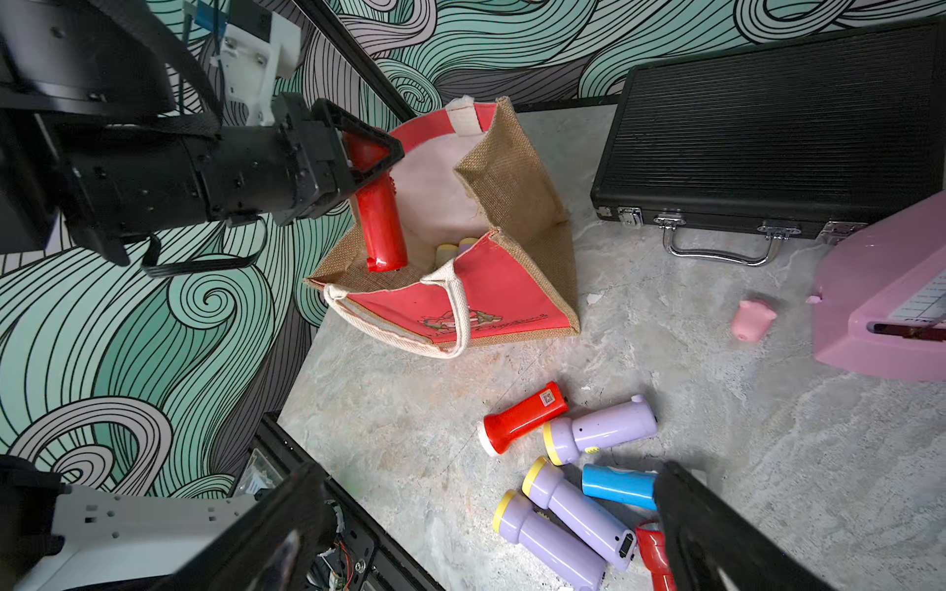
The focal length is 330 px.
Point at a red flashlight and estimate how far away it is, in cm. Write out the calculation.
Position in the image: (500, 427)
Endpoints: (480, 441), (563, 397)
Size in pixels = sqrt((563 - 480)^2 + (441 - 397)^2) = 94 px
True size: about 11.7 cm
Distance from the camera = focal length * true size / size in pixels = 330 * 11.7 / 94 = 41.1 cm
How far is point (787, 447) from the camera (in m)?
0.319
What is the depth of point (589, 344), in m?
0.439
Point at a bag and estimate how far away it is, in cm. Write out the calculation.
Position in the image: (471, 179)
Endpoints: (413, 119), (456, 355)
Size in pixels = sqrt((456 - 413)^2 + (355 - 119)^2) = 240 px
True size: about 26.2 cm
Distance from the camera = focal length * true size / size in pixels = 330 * 26.2 / 240 = 36.0 cm
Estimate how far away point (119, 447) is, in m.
0.544
